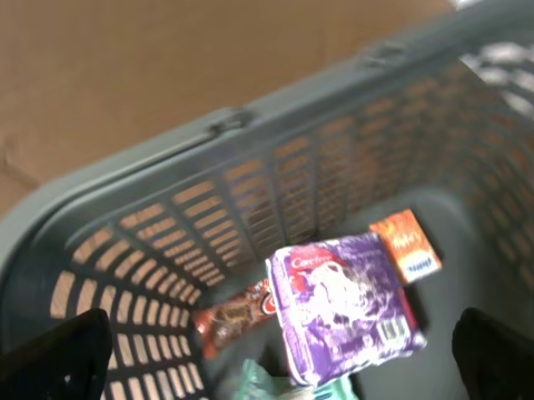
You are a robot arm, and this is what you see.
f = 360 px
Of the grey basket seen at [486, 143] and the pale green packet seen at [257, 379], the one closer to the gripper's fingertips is the pale green packet.
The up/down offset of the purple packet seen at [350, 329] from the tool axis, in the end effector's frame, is seven inches down.
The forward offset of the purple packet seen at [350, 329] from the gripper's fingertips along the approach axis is seven inches.
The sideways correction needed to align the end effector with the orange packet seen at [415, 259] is six inches right.
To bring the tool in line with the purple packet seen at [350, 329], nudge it right.
